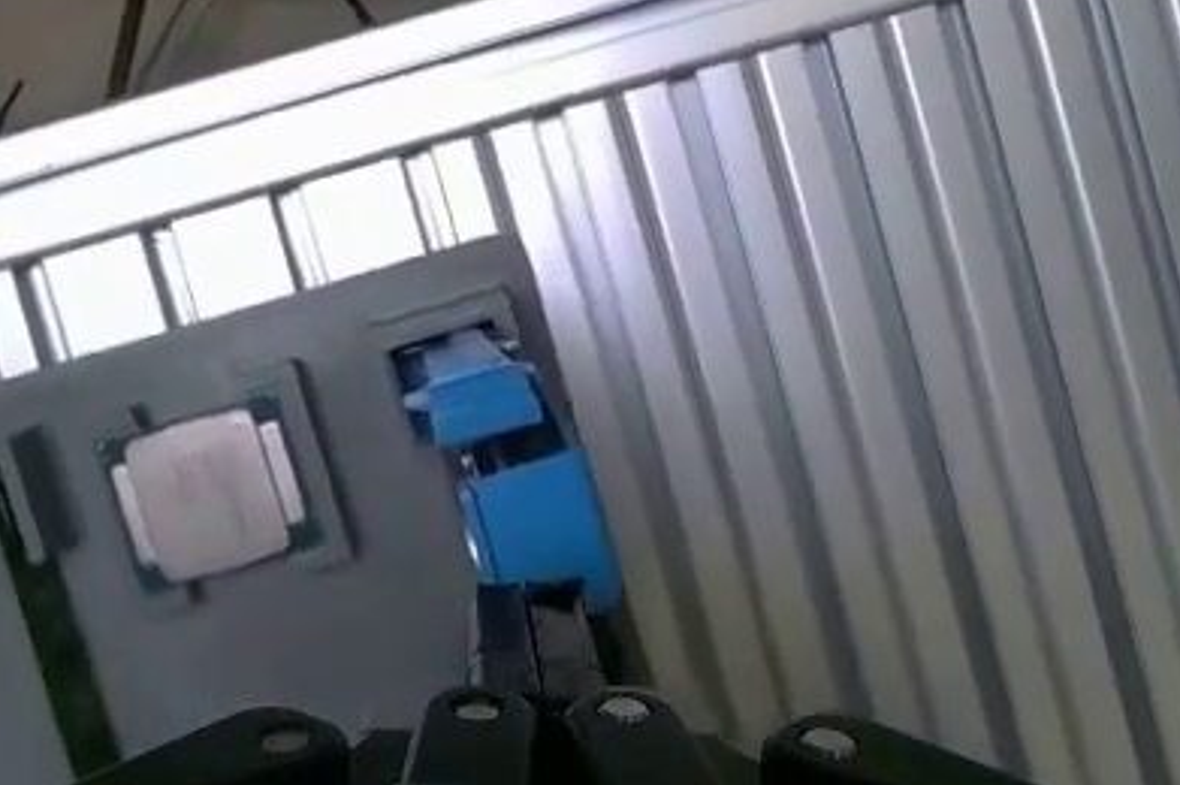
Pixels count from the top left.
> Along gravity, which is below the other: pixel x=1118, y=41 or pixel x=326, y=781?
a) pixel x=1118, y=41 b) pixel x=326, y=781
a)
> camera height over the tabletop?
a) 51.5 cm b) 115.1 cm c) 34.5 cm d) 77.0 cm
c)
